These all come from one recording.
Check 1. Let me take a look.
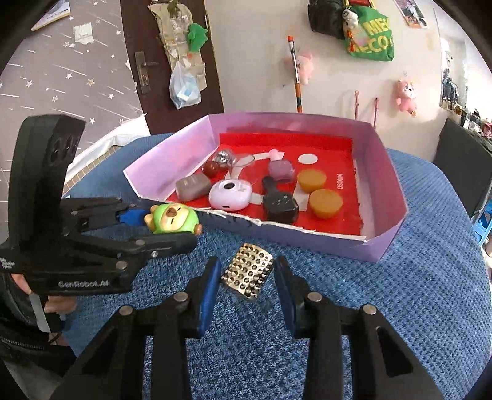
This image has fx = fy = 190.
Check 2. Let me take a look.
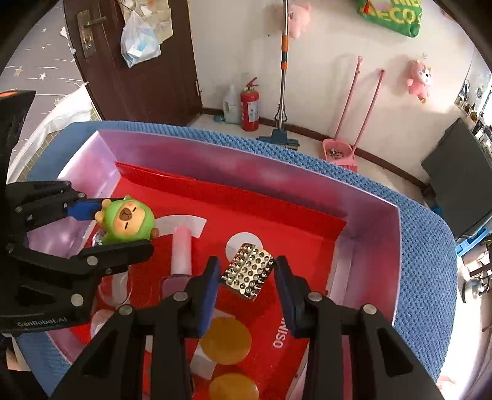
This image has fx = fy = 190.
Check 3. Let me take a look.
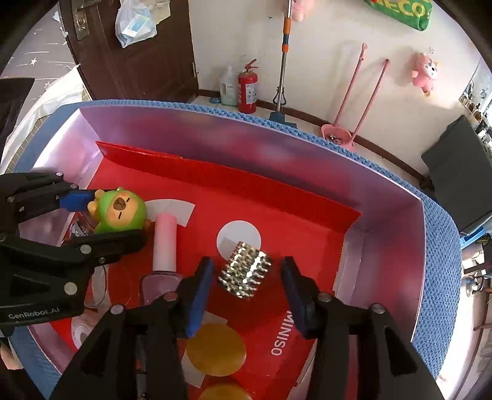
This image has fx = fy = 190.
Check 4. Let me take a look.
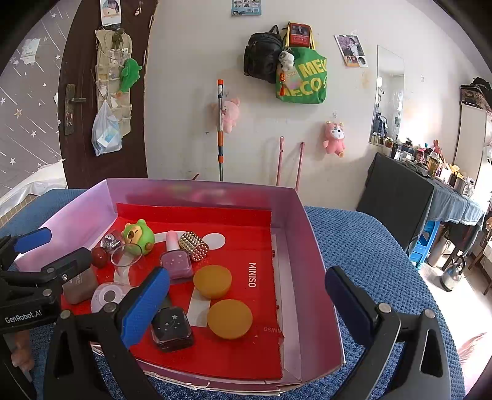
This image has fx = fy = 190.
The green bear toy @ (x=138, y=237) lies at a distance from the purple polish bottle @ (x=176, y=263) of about 2.4 in.
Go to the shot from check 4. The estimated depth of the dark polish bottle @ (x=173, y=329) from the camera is 4.7 in.
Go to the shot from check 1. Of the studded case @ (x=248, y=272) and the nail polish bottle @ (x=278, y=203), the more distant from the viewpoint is the nail polish bottle.
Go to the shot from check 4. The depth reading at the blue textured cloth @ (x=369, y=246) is 10.0 in.
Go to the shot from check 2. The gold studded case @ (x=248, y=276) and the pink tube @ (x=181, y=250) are 2.7 in apart.
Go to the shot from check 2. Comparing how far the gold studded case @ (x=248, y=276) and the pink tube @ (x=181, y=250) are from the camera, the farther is the pink tube.
